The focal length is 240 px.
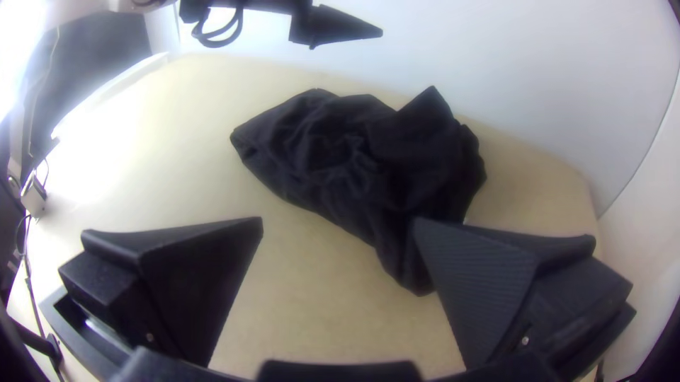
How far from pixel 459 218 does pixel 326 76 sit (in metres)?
0.403

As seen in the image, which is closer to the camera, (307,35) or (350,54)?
(307,35)

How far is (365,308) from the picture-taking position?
0.183 meters

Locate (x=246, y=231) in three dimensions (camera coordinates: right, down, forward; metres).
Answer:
(-0.038, 0.028, 0.090)

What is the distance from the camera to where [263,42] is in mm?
682

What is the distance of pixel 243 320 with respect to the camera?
0.167 meters

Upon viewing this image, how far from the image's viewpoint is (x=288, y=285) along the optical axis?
197 mm

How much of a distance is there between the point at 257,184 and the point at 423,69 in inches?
17.30

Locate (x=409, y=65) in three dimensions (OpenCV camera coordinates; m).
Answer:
(0.161, -0.225, 0.519)

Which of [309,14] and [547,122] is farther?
[547,122]

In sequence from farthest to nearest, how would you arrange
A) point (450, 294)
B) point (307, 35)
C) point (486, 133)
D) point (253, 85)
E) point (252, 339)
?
point (253, 85)
point (486, 133)
point (307, 35)
point (252, 339)
point (450, 294)

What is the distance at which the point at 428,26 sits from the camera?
1.439 feet

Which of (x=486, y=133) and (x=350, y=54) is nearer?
(x=486, y=133)

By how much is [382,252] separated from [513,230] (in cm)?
18.5

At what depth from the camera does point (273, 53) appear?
689 mm

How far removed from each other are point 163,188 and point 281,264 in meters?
0.204

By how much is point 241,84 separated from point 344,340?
1.635ft

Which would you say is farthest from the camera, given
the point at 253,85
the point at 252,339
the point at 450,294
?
the point at 253,85

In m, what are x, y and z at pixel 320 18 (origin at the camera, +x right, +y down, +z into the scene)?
(-0.021, -0.149, 0.221)

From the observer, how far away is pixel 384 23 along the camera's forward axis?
1.586 ft

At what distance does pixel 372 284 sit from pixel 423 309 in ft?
0.176

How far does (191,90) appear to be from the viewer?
469 mm

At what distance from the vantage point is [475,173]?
28.8 centimetres
